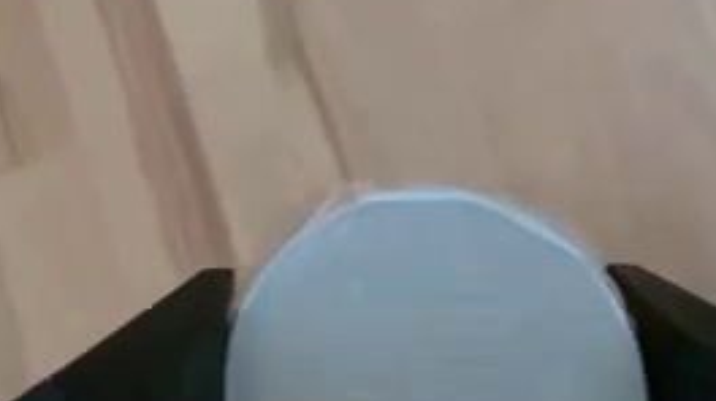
Can you tell how far the spot at pixel (299, 150) is from the camera?
Approx. 30 cm

The spot at pixel (66, 147) — depth?
Approx. 32 cm

How far from the camera would you say the spot at pixel (80, 394) is?
Approx. 7 cm

What distance is there between the spot at pixel (80, 394) and the spot at pixel (367, 125)?
Approx. 23 cm

Find the distance between the spot at pixel (52, 166) and the camera.
Approx. 32 cm

